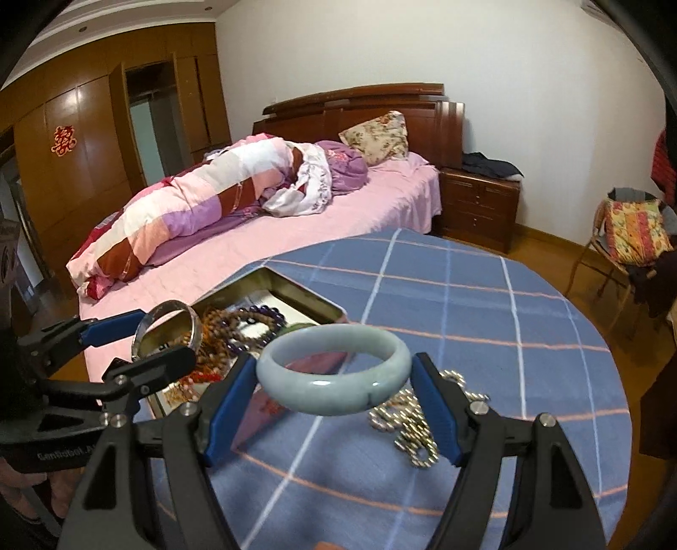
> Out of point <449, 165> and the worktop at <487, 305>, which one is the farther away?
Point <449, 165> is deeper.
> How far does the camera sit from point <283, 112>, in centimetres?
Maybe 201.4 centimetres.
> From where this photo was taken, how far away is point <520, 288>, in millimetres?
283 millimetres or so.
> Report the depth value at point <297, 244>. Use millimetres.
780 millimetres or so.
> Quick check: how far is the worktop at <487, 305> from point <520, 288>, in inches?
Straight line: 2.8 inches.
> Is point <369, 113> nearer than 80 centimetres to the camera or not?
No
